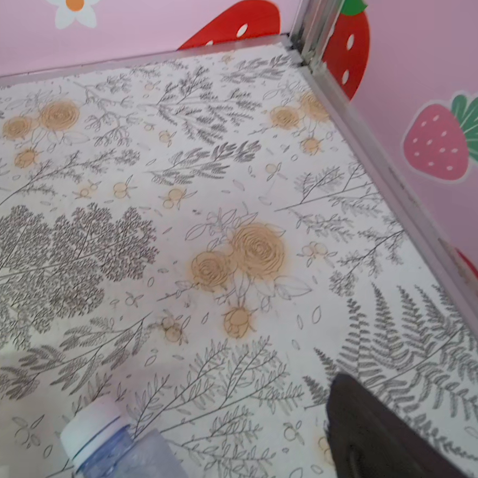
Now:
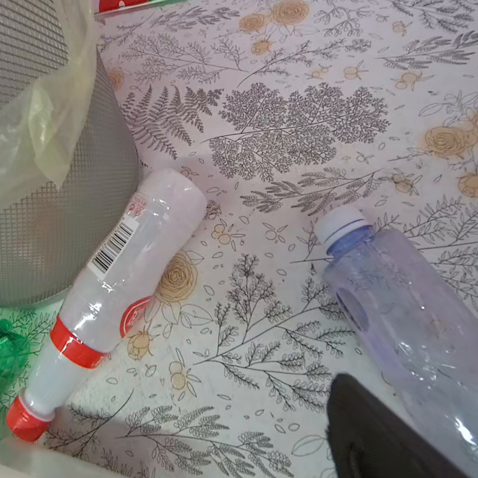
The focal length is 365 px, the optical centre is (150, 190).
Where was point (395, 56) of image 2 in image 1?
[162, 170]
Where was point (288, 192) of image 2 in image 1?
[47, 363]
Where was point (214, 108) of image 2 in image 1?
out of view
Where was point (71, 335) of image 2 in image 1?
out of view
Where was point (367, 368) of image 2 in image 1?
out of view
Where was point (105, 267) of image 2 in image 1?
out of view
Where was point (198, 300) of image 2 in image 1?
out of view
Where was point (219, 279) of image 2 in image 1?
out of view
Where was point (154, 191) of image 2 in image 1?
out of view
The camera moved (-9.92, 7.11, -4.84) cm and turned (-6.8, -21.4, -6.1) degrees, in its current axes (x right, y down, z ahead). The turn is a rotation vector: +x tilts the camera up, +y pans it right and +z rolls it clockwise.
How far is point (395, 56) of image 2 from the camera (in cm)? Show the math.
Same point in image 1: (162, 170)
Lens distortion: small, but non-square pixels can throw off triangulation
Estimated depth ≈ 34.2 cm
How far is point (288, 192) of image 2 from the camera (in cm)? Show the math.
Same point in image 1: (47, 363)
Lens distortion: small, but non-square pixels can throw off triangulation
Estimated depth ≈ 30.8 cm
